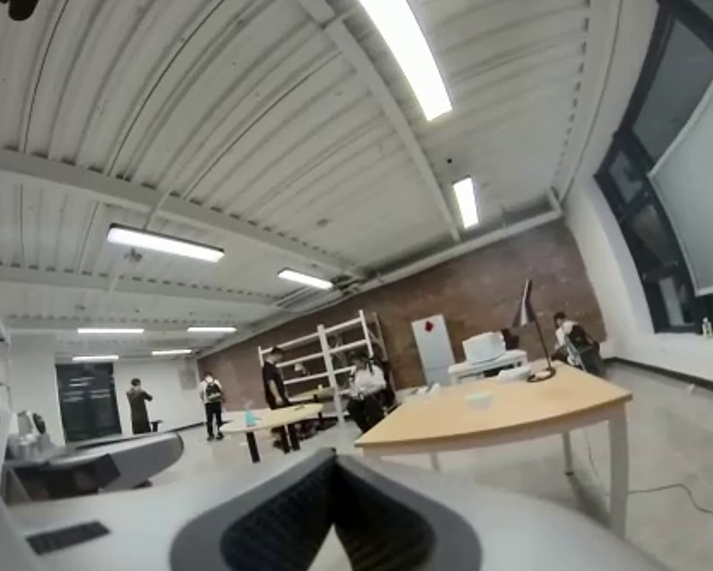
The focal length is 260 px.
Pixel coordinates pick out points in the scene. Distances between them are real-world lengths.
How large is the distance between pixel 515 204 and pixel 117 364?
873.9cm

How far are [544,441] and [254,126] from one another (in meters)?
3.536

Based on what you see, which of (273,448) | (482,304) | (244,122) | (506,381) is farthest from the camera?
(482,304)

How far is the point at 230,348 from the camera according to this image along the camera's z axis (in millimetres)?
5942

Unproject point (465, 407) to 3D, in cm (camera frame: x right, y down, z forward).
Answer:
(52.1, 55.6, 109.3)

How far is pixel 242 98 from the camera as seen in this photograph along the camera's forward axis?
1.369 metres

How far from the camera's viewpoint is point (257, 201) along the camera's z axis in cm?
261.7

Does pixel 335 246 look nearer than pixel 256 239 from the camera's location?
No

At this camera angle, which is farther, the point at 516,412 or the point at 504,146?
the point at 504,146

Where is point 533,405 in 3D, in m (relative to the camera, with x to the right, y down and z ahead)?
(0.677, 0.427, 0.815)

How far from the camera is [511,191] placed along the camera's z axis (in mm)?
3621

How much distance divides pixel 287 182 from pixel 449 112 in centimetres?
164.5

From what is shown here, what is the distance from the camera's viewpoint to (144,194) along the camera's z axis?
1833 millimetres

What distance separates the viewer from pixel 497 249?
14.507 feet

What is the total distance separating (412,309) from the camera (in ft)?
16.403

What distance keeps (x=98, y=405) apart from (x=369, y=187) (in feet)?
23.533

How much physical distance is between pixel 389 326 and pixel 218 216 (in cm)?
374.1

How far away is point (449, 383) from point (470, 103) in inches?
144.87

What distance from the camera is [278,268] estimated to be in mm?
4271

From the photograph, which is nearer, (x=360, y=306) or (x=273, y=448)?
(x=273, y=448)

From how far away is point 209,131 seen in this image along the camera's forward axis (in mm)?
1669

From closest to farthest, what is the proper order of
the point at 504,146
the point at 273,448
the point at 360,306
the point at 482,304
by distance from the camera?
the point at 504,146, the point at 273,448, the point at 482,304, the point at 360,306

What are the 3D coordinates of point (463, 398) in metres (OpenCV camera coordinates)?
(0.583, 0.588, 1.258)
